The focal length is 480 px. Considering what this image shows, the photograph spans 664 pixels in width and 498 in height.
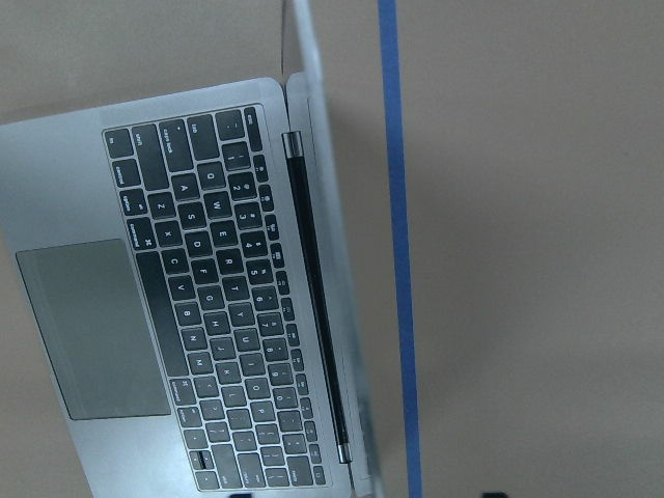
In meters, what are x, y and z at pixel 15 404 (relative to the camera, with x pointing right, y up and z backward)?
(-0.241, -0.117, -0.365)

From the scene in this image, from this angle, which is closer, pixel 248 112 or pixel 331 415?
pixel 248 112

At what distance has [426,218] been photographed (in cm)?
30.5

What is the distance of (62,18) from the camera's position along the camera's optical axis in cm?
29.3

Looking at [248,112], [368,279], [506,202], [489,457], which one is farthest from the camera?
[489,457]

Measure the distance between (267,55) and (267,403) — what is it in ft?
0.716

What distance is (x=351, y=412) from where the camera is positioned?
1.023 ft

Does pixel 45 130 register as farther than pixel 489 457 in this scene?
No

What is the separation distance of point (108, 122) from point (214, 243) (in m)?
0.093

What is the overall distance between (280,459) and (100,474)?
0.143 meters

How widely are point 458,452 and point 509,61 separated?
0.265 meters

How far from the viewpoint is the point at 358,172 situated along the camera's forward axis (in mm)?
303

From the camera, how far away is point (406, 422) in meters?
0.341

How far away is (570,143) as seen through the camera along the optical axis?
0.924 ft

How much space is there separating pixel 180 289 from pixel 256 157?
0.097 metres

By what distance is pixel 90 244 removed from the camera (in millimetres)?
303

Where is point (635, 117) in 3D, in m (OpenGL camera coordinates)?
(0.172, 0.076, -0.273)

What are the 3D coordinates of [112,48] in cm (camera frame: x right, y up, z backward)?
(-13.5, 12.5, -29.5)

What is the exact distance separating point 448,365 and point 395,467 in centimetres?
8.7

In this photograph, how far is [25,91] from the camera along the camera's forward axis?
12.12 inches

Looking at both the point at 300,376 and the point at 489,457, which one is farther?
the point at 489,457

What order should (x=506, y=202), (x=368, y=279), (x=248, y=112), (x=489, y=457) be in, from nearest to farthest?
(x=248, y=112)
(x=506, y=202)
(x=368, y=279)
(x=489, y=457)

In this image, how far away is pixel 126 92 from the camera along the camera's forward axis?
30.1 cm
